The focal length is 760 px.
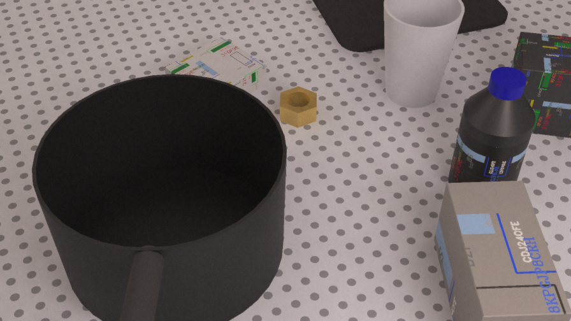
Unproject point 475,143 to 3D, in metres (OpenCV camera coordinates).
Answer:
(0.168, -0.015, 0.668)

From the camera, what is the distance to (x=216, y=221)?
2.281ft

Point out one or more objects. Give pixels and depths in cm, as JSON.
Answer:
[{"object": "nut", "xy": [297, 106], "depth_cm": 81.7}, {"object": "pot", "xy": [164, 194], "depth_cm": 72.0}, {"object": "cup", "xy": [418, 48], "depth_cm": 75.0}, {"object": "bottle", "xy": [494, 130], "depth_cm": 65.1}]

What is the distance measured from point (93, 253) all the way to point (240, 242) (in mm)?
107

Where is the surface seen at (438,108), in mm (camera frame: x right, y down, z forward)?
(165, -56, 815)

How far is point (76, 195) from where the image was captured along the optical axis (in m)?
0.682

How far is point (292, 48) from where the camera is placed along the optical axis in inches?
35.16

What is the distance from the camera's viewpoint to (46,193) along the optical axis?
614 mm

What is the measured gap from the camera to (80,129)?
657mm

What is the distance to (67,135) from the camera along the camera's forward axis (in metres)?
0.645

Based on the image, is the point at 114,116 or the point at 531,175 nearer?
the point at 114,116

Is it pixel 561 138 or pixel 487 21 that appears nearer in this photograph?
pixel 561 138

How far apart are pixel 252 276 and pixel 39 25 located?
495 mm

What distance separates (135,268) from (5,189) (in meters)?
0.274

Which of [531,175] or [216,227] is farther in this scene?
[531,175]

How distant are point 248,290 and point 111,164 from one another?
7.56 inches

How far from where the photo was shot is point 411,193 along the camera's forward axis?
28.60 inches

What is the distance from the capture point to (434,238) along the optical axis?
2.252ft
